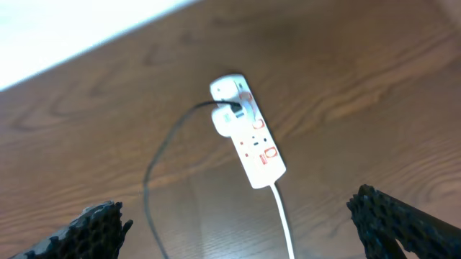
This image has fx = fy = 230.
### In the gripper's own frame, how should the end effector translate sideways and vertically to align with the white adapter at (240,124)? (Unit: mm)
Right 19 millimeters; down 83 millimeters.

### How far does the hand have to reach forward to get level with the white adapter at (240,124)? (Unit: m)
0.281 meters.

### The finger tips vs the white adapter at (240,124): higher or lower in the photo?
Lower.

